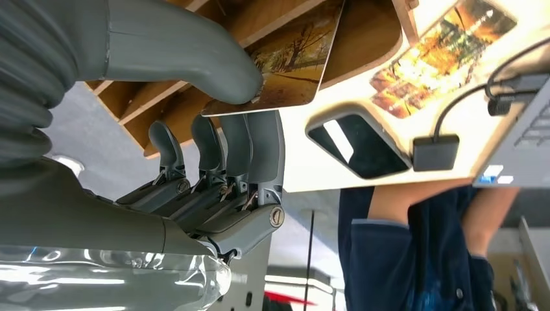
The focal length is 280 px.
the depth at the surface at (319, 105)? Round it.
Around 34 cm.

